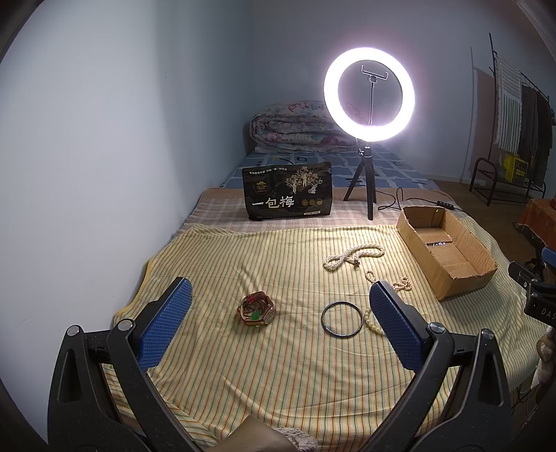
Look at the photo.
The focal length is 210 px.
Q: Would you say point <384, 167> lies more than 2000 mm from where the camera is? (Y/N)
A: N
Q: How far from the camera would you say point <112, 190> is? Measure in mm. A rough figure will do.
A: 319 mm
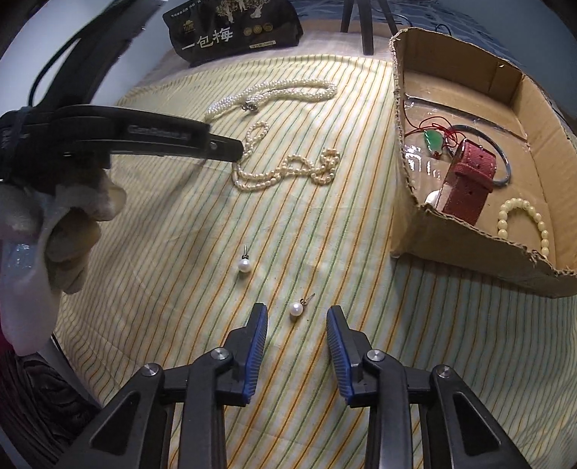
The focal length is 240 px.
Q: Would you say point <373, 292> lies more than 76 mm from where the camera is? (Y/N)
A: Y
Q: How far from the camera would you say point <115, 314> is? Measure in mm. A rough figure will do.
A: 162 mm
